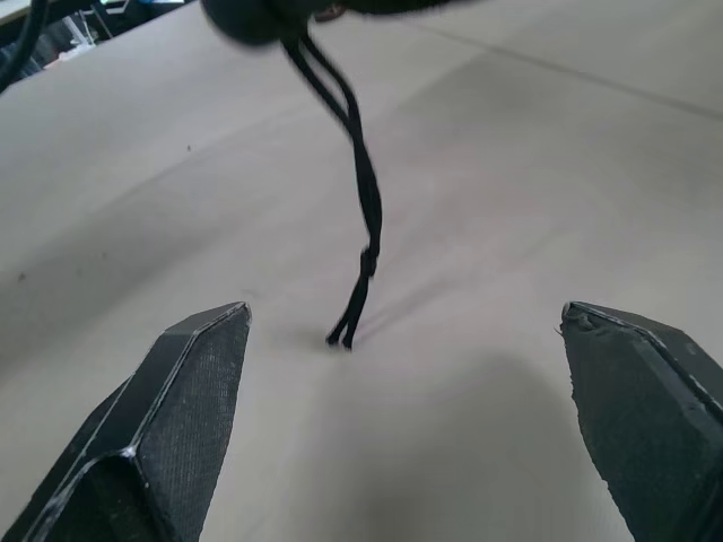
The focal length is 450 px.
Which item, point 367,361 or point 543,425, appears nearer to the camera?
point 543,425

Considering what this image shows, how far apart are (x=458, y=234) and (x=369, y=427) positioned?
0.063 m

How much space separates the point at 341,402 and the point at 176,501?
0.157 feet

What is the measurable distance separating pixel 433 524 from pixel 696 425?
1.78 inches

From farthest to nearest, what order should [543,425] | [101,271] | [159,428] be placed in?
[101,271]
[543,425]
[159,428]

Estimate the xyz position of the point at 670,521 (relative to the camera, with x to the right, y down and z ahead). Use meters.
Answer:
(0.045, 0.036, 0.063)

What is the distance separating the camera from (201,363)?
74 millimetres

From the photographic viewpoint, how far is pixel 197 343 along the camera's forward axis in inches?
2.90

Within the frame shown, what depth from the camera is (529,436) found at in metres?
0.084

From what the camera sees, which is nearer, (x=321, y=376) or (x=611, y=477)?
(x=611, y=477)

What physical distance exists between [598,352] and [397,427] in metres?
0.044

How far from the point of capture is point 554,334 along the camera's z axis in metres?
0.101

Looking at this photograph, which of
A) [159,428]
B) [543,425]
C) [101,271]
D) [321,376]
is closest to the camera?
[159,428]

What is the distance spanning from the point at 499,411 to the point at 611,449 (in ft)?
0.072

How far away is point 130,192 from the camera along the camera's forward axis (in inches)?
8.25

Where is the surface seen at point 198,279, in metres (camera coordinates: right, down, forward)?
(-0.055, 0.003, 0.153)

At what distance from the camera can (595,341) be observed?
3.26 inches

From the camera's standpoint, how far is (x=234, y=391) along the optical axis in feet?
0.291

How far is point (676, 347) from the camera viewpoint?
6.8cm

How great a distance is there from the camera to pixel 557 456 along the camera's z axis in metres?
0.079

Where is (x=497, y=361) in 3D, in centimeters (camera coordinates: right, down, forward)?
(3.2, 2.1, 10.1)

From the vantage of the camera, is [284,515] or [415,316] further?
[415,316]

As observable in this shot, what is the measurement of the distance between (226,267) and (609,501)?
12.4cm
